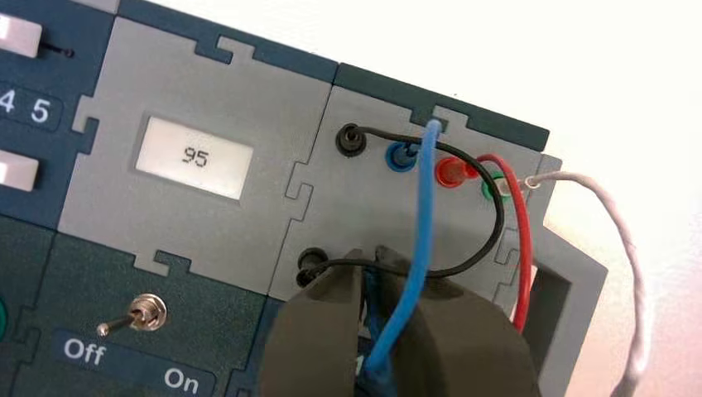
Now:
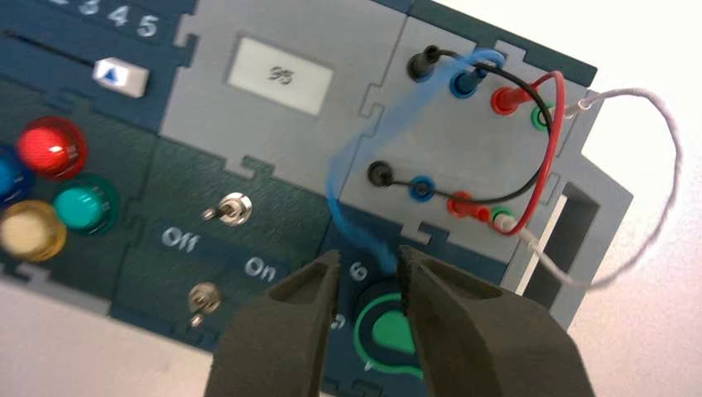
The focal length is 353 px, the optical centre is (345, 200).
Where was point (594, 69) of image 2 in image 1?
[546, 132]
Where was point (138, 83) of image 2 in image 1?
[27, 176]
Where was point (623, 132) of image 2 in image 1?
[588, 196]
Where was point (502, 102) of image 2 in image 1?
[447, 175]
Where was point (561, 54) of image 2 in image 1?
[508, 117]
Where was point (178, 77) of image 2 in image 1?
[76, 166]
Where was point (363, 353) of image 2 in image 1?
out of view
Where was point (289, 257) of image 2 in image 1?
[215, 364]
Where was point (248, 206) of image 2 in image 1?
[163, 308]
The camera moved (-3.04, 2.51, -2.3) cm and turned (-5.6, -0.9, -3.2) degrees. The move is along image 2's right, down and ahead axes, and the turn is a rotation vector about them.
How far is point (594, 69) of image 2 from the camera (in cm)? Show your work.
Match in image 1: (546, 132)
Lens distortion: small
With the camera's turn undone = (546, 132) rotated by (5.6, 0.9, 3.2) degrees = (563, 107)
Disparity in y = 107 - 69 = 38 px
Pixels from centre = 107 - 200 = -93 px
Depth = (focal length × move down - pixels from centre × move ahead) / disparity = (353 × 2.51 - (-93) × (-2.3)) / 38 = (886.03 - 213.9) / 38 = 672.13 / 38 = 17.7 cm
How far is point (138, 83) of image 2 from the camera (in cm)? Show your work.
Match in image 1: (27, 176)
Lens distortion: small
With the camera's turn undone = (27, 176) rotated by (5.6, 0.9, 3.2) degrees = (35, 124)
Disparity in x = 35 - 138 = -103 px
Pixels from centre = 35 - 345 = -310 px
Depth = (focal length × move right - pixels from centre × move ahead) / disparity = (353 × (-3.04) - (-310) × (-2.3)) / (-103) = (-1073.12 - 713) / (-103) = -1786.12 / (-103) = 17.3 cm
